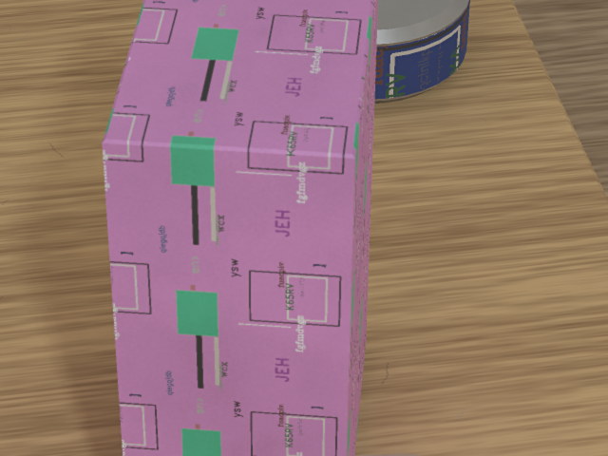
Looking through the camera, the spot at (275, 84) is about 21.3 in away.
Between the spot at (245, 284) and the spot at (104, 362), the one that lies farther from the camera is the spot at (104, 362).
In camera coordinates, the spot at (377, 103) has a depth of 32.0 in.
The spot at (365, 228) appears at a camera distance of 24.4 in.
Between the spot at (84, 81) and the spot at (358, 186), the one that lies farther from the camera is the spot at (84, 81).
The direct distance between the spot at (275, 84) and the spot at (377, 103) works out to 10.8 in.
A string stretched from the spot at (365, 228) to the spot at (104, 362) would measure 4.8 in.
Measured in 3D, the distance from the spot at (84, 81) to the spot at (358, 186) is 11.7 in.
